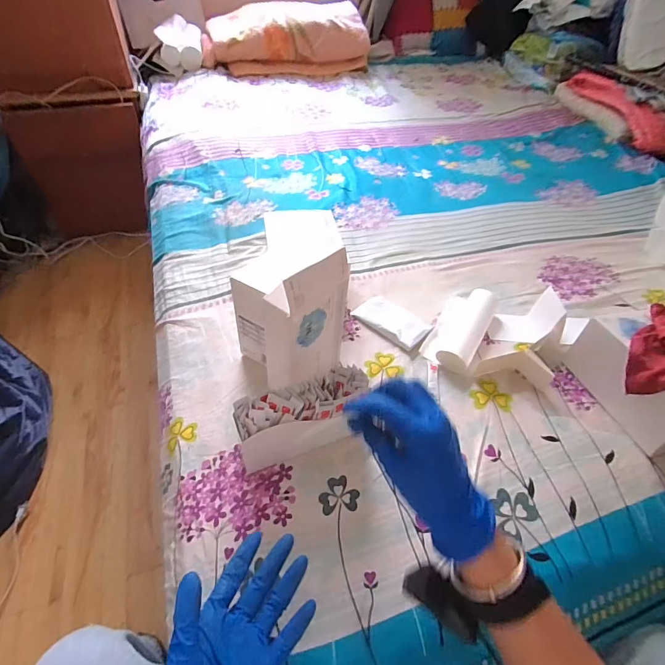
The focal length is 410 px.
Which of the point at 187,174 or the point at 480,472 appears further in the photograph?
the point at 187,174

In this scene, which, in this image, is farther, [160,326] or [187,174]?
[187,174]

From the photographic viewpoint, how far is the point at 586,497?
0.518 m

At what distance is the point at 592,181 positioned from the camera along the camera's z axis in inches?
47.82

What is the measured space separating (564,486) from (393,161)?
3.383ft

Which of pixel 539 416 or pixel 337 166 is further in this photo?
pixel 337 166

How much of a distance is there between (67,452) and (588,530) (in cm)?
119.1

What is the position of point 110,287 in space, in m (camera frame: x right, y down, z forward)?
(-0.857, -0.173, 1.575)

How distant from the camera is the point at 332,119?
1467 mm

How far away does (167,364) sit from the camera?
2.210 feet

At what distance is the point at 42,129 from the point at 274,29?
38.23 inches

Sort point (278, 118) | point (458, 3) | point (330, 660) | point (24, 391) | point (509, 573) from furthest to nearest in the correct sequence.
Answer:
1. point (458, 3)
2. point (278, 118)
3. point (24, 391)
4. point (330, 660)
5. point (509, 573)

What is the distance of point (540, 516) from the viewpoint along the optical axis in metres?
0.507

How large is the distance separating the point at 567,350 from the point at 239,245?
0.661 meters

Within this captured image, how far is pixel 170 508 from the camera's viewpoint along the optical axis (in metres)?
0.526

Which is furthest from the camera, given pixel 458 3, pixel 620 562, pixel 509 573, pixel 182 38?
pixel 458 3

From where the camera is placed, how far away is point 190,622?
1.044ft

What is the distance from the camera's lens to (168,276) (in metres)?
0.820

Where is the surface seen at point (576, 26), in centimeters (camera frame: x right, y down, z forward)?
(98.1, -123.2, 163.8)

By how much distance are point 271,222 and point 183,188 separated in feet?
1.445

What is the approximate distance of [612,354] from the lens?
1.986ft

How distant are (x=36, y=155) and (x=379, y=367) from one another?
66.51 inches

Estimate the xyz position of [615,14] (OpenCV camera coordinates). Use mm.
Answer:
(1113, -1251, 1603)
